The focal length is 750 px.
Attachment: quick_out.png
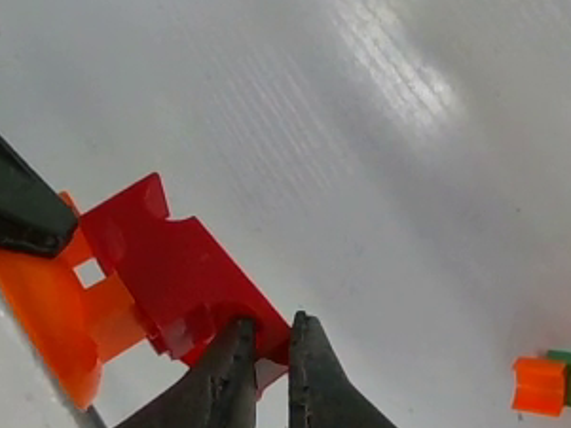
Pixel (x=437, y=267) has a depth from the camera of 26.8 cm.
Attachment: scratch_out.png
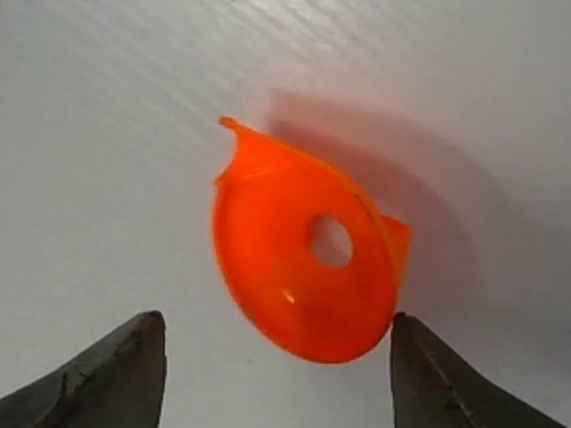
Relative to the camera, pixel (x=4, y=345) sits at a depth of 23.4 cm.
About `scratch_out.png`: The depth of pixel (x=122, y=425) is 11.4 cm.
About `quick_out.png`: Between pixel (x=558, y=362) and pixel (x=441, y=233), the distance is 5.9 cm.
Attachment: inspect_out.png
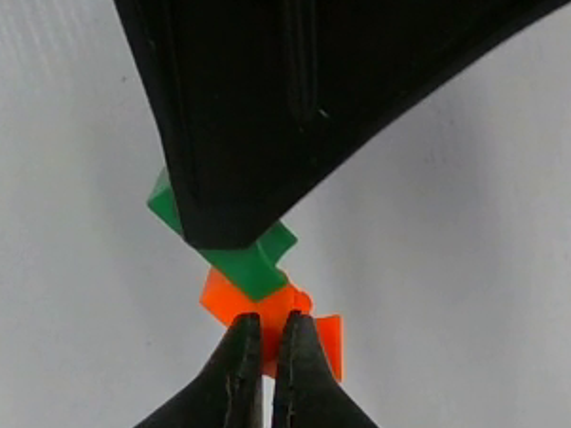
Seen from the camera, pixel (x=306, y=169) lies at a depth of 12.7 cm.
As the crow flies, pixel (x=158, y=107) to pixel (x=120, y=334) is 21.6 cm.
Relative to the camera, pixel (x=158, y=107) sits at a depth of 11.7 cm.
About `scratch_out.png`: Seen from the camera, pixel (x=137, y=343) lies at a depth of 12.5 cm.
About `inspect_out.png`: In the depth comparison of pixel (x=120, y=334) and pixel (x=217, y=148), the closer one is pixel (x=217, y=148).
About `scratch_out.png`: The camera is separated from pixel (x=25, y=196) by 20.3 cm.
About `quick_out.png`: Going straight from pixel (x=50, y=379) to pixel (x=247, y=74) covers 20.1 cm.
